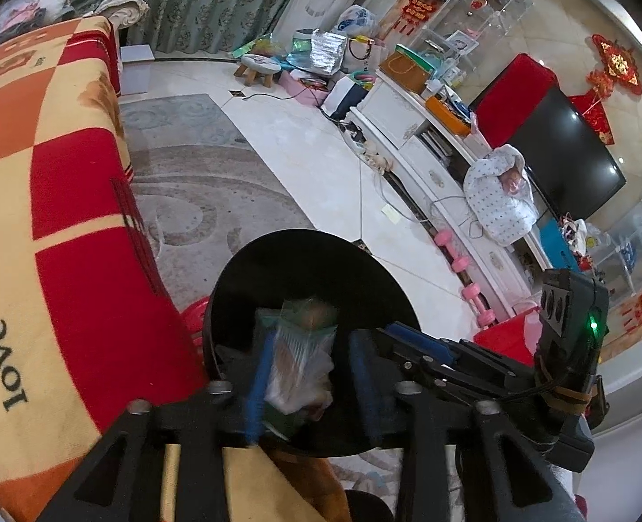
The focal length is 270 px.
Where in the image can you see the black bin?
[271,266]

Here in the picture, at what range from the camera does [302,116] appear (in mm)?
1463

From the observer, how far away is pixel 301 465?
0.645 feet

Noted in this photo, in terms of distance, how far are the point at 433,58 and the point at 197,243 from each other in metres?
1.679

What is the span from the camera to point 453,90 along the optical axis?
4.449ft

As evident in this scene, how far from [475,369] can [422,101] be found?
4.861ft

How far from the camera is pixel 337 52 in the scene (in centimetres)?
145.5

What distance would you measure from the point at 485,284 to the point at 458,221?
368 mm

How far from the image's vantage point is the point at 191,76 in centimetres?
120.7

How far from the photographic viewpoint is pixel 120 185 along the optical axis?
0.578 ft

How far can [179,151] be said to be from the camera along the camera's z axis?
85.4 centimetres

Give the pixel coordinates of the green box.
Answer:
(298,359)

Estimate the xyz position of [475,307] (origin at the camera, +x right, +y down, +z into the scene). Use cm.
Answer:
(81.7, 23.5, 126.4)

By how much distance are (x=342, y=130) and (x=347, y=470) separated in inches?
67.05

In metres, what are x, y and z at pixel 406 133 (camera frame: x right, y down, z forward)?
(0.481, -0.717, 1.366)

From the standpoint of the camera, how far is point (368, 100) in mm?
1432

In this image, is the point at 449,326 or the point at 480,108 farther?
the point at 480,108

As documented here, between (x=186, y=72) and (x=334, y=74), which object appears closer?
(x=186, y=72)

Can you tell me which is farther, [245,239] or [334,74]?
[334,74]
